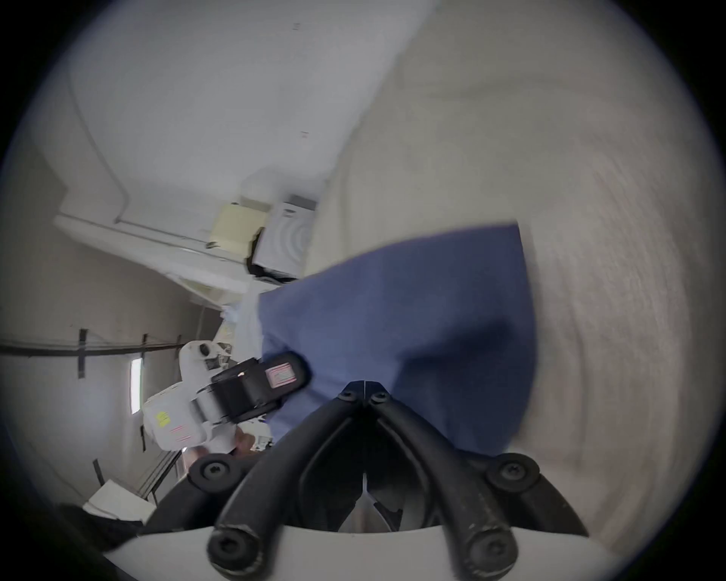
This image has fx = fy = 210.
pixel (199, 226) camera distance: 1.96 meters.
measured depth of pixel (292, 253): 1.45 meters.
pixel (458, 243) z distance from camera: 0.12 meters.
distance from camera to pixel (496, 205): 0.10 meters.
